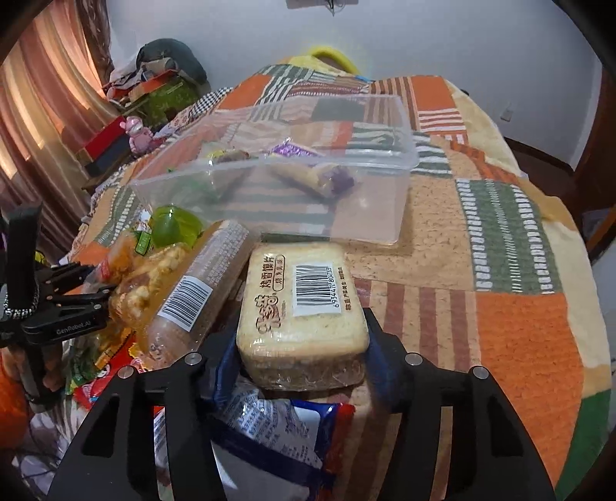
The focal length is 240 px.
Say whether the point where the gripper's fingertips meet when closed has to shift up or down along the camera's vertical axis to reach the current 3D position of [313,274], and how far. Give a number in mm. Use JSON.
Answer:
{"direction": "up", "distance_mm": 27}

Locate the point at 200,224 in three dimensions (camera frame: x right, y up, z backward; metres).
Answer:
(-0.094, 0.029, -0.207)

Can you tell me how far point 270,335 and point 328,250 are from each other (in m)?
0.07

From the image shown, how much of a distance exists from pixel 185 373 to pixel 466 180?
0.27 m

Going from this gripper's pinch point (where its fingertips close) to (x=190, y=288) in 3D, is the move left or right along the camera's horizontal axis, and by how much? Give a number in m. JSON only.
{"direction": "left", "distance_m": 0.065}

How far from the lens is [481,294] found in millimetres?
134

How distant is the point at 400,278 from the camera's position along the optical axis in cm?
15.6

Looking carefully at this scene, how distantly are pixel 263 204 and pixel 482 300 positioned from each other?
0.18m

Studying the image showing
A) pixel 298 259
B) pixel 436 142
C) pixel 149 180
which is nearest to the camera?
pixel 298 259

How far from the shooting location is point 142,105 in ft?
3.53

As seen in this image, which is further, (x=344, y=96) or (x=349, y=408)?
(x=344, y=96)

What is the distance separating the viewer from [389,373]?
0.07m

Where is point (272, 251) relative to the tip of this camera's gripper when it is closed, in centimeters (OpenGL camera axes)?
(-1.8, 3.9, -1.3)

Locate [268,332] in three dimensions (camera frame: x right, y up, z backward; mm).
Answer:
(-13, -31, -93)

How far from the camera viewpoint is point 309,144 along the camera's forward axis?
11.75 inches

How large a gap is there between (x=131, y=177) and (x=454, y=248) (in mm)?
488

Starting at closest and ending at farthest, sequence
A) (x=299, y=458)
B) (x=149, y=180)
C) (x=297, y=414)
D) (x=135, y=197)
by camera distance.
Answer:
(x=299, y=458), (x=297, y=414), (x=149, y=180), (x=135, y=197)

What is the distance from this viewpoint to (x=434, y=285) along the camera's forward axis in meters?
0.15

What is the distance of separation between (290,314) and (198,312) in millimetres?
58

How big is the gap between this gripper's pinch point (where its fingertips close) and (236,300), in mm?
57

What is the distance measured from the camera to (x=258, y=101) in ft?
1.78

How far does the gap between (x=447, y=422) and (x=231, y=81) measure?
190.3 centimetres

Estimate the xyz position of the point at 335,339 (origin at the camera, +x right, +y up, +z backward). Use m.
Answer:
(0.014, -0.033, -0.090)

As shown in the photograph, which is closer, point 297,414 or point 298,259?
point 297,414

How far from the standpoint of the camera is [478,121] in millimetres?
332

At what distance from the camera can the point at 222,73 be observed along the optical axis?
126.3 centimetres

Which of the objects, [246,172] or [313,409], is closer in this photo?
[313,409]
